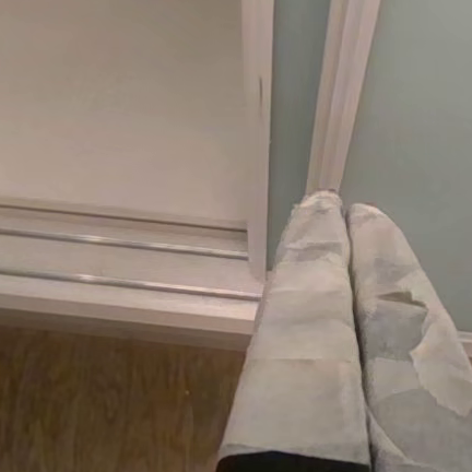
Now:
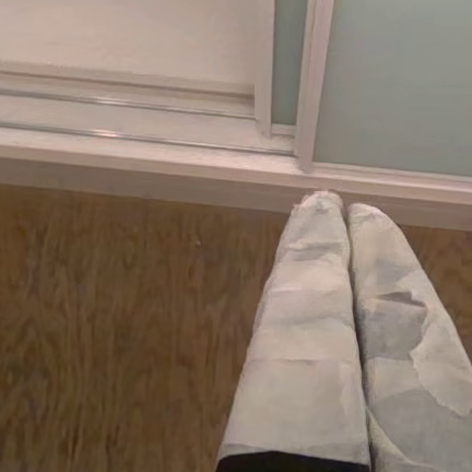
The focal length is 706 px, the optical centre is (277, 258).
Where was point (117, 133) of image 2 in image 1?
[97, 278]
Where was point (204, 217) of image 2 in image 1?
[194, 362]
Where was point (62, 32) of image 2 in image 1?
[38, 159]
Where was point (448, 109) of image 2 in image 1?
[464, 285]
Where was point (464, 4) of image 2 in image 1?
out of view
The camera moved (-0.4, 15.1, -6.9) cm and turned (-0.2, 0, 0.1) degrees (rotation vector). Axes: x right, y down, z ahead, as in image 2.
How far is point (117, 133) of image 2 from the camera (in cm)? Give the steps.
Same point in image 1: (97, 278)
Lens distortion: small
With the camera's turn undone = (97, 278) rotated by (0.2, 0, -0.1) degrees = (97, 276)
Shift in y = 276 - 133 = 143 px
Pixels from centre = 276 - 258 = 18 px
Depth = (focal length * move down - pixels from centre * move ahead) / shift = (706 * 15.1 - 18 * (-6.9)) / 143 = (10660.6 - (-124.2)) / 143 = 10784.8 / 143 = 75.4 cm
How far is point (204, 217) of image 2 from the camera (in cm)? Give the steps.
Same point in image 1: (194, 362)
Lens distortion: small
With the camera's turn undone = (194, 362) rotated by (0.2, 0, -0.1) degrees = (194, 360)
Shift in y = 360 - 217 = 143 px
Pixels from centre = 360 - 258 = 102 px
Depth = (focal length * move down - pixels from centre * move ahead) / shift = (706 * 15.1 - 102 * (-6.9)) / 143 = (10660.6 - (-703.8)) / 143 = 11364.4 / 143 = 79.5 cm
